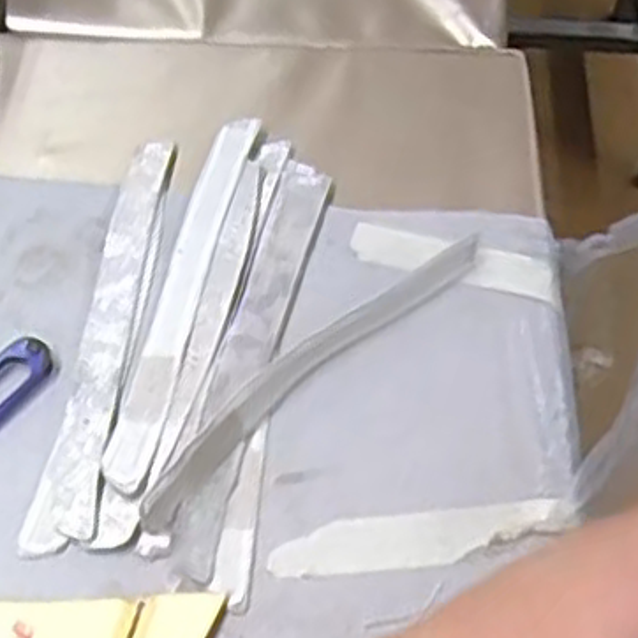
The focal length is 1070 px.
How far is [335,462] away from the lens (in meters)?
0.406

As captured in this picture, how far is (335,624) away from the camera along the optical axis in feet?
1.233

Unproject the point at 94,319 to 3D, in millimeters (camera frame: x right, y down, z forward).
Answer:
(-91, 0, 427)

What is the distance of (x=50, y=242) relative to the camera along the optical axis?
1.479 feet

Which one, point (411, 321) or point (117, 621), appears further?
point (411, 321)

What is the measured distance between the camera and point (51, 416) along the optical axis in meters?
0.404

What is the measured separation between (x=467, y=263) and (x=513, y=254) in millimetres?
24

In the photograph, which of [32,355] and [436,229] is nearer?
[32,355]

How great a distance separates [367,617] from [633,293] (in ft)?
1.104

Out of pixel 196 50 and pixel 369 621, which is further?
pixel 196 50

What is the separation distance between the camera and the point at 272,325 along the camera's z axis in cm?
42.9

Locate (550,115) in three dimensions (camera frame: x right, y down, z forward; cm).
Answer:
(31.0, -27.3, 144.2)

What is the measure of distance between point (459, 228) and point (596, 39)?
3.527 feet

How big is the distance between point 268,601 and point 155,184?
189mm

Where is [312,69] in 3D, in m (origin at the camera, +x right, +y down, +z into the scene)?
(-0.003, -0.120, 0.512)

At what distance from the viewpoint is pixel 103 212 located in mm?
459

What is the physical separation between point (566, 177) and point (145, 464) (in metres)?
1.161

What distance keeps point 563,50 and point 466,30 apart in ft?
3.169

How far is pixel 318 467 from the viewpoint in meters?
0.405

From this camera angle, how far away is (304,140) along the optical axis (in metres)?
0.489

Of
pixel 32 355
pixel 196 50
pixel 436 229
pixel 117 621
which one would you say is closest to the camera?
pixel 117 621

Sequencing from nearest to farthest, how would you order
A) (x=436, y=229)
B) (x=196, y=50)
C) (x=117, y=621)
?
(x=117, y=621) < (x=436, y=229) < (x=196, y=50)

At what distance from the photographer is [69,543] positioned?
38.1 centimetres
